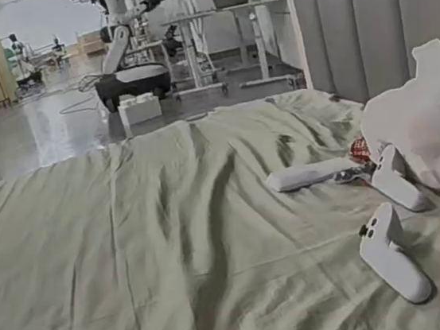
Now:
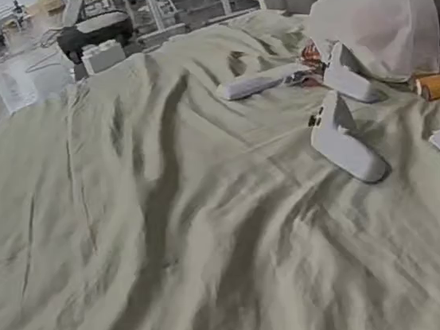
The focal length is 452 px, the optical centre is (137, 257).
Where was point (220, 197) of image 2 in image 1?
[268, 301]
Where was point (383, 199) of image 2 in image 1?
[427, 322]
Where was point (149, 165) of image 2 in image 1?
[198, 254]
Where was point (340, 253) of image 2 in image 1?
out of view
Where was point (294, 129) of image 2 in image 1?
[344, 234]
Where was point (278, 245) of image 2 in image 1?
out of view
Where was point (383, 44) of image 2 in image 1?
[437, 154]
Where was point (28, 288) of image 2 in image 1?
out of view
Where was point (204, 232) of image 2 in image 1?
out of view
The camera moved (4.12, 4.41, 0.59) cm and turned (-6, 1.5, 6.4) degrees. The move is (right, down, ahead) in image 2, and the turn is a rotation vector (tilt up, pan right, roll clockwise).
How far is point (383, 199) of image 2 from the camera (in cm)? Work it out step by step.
Match in image 1: (427, 322)
Lens distortion: too large to triangulate
Depth ≈ 35.9 cm
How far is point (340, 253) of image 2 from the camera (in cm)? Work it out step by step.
Match in image 1: out of view, so can't triangulate
Depth ≈ 33.0 cm
